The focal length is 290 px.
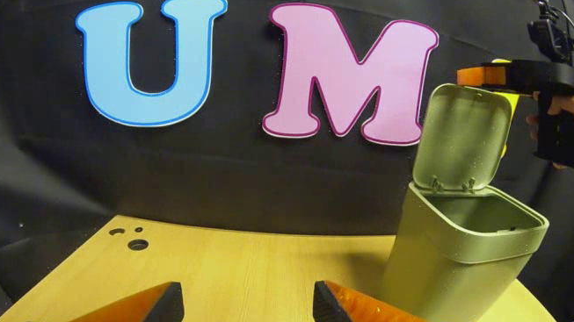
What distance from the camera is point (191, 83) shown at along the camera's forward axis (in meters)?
0.502

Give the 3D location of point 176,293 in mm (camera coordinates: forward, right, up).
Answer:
(128, -57, -82)

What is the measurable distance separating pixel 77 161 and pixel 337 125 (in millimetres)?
613

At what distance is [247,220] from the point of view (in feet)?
2.149

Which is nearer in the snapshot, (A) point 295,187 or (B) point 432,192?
(B) point 432,192

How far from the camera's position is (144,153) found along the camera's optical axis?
1.855 ft

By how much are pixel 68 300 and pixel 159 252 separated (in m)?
0.264

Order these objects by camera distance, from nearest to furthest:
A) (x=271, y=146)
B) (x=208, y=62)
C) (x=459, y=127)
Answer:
(x=459, y=127), (x=208, y=62), (x=271, y=146)

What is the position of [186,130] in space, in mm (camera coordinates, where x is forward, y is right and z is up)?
(548, -204, 73)

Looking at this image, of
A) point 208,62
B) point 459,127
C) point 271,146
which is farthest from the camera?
point 271,146

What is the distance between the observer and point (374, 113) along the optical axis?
560mm

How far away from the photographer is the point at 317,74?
52.2 cm

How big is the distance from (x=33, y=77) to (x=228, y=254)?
68.6 centimetres

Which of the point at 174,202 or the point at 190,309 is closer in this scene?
the point at 190,309

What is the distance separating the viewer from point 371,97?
550mm

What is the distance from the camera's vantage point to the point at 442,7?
0.468 meters

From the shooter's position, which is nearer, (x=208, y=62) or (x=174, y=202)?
(x=208, y=62)

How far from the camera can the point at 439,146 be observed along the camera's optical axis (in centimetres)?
42.9

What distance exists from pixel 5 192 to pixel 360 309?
892 millimetres

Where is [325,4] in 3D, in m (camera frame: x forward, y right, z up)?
(0.471, 0.087, 0.345)

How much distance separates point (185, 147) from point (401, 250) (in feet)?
1.565

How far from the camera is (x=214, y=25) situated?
469 mm

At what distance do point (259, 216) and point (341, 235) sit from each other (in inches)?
8.62
